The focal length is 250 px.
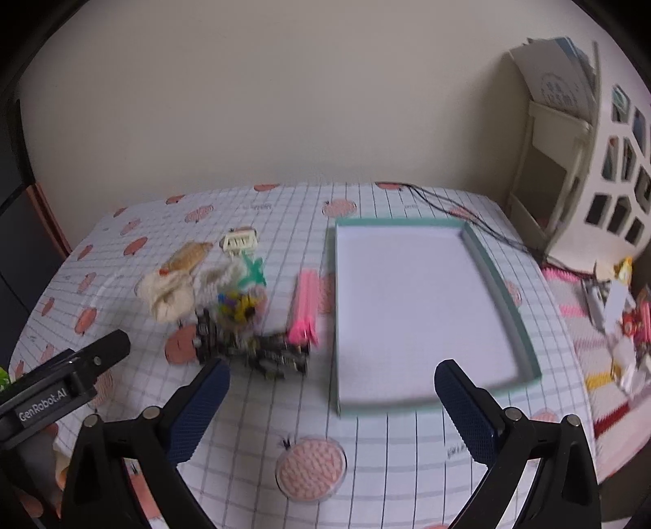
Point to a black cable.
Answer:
[491, 232]

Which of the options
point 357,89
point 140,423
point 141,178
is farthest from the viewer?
point 141,178

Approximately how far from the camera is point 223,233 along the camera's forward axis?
1.442 feet

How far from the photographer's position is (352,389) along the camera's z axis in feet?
0.78

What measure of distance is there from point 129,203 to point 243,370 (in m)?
0.85

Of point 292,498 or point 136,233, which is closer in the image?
point 292,498

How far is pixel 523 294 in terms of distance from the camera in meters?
0.30

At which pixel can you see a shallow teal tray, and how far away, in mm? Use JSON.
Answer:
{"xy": [499, 284], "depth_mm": 292}

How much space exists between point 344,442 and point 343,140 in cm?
57.5

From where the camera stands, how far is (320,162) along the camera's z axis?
0.54m

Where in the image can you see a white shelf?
(610,182)

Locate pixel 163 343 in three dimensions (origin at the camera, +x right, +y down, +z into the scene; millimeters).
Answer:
(-227, 76, 282)

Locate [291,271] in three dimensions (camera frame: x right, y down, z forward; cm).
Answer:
(-5.4, -2.2, 35.8)

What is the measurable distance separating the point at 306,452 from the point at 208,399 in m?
0.16

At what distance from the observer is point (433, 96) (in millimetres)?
403

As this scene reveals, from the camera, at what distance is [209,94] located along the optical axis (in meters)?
0.43

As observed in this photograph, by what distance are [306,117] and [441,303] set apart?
48.9 cm

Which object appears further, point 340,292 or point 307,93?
point 307,93

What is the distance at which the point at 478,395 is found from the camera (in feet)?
0.23

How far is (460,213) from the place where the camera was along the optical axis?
451mm
